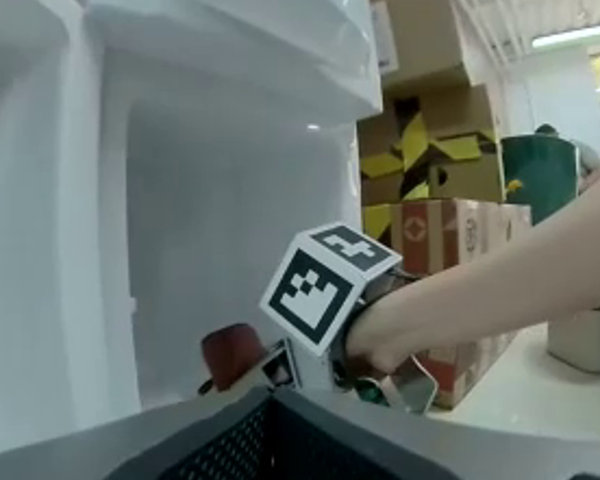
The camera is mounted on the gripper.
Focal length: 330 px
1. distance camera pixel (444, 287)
8.6 in
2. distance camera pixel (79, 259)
6.1 in
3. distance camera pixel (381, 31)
21.8 in
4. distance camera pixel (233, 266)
17.6 in
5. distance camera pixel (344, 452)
2.8 in
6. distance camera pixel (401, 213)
18.6 in
